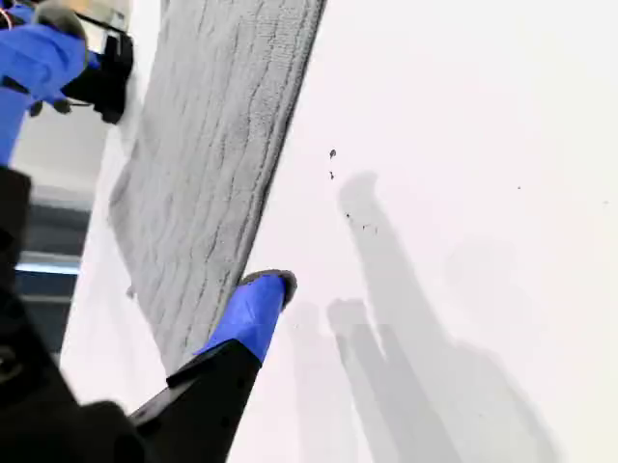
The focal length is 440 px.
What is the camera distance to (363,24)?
6.53 inches

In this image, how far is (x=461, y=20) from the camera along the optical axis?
12.9 cm

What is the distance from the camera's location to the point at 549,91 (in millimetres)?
105

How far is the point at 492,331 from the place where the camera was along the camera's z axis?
0.108 metres

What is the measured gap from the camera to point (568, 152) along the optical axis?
0.327 ft

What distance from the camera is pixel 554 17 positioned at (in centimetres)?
10.6

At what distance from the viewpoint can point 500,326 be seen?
0.106 m

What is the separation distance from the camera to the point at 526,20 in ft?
0.368
